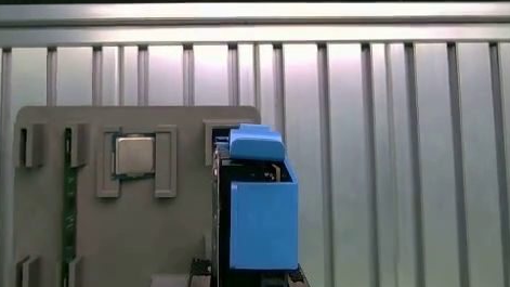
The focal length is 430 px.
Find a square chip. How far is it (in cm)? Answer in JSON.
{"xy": [134, 153], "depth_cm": 35.3}
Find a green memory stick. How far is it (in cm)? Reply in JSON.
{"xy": [69, 189], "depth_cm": 34.1}
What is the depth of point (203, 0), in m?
1.22
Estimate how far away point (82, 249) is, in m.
0.35
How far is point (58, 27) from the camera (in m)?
0.38
